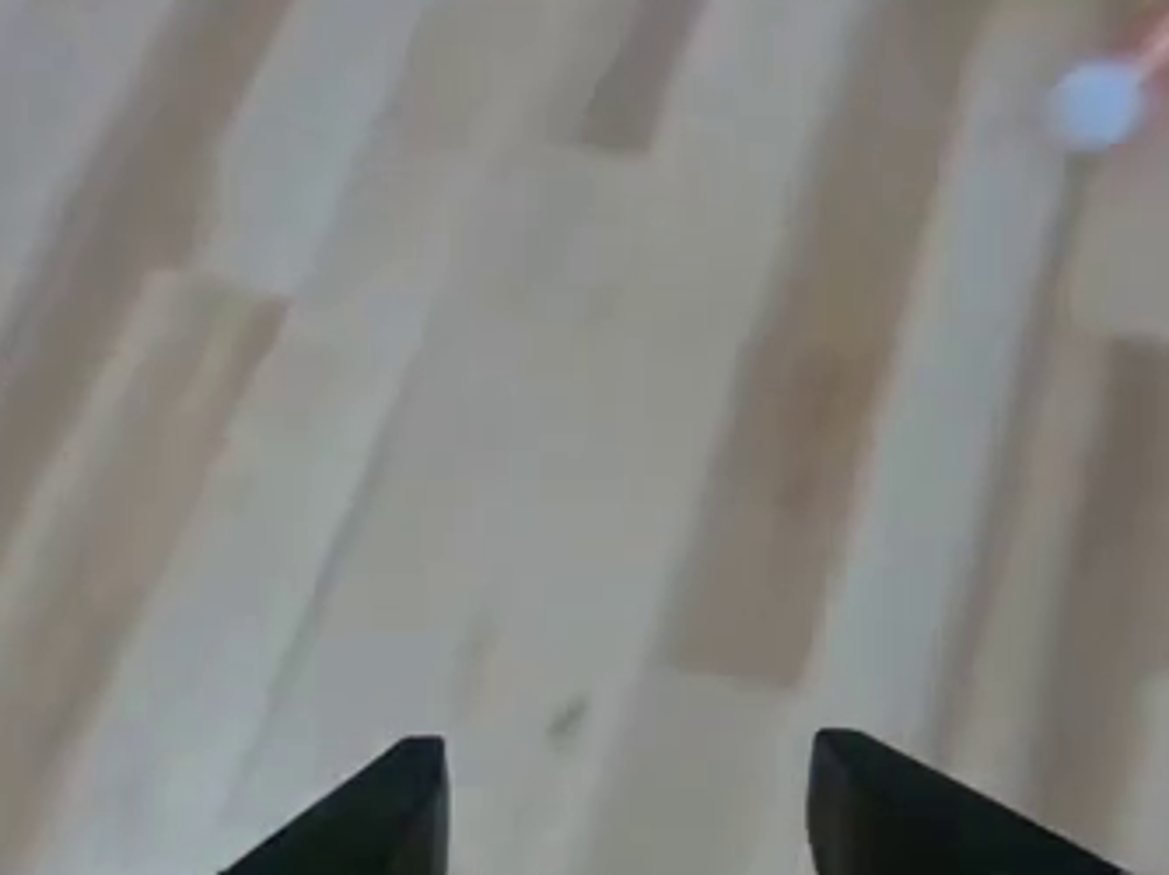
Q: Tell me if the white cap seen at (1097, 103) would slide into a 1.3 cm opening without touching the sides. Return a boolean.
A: False
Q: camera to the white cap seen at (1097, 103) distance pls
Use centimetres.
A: Somewhere near 36.2 cm.
